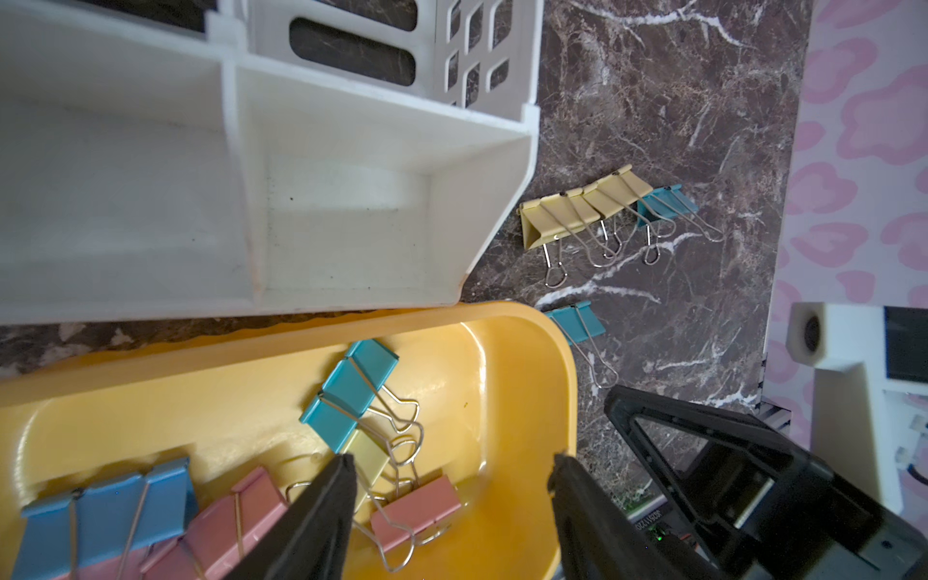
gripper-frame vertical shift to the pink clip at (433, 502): Down 10.6 cm
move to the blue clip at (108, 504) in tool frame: Left 14.0 cm, down 4.5 cm, forward 1.8 cm
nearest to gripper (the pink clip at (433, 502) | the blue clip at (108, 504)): The pink clip
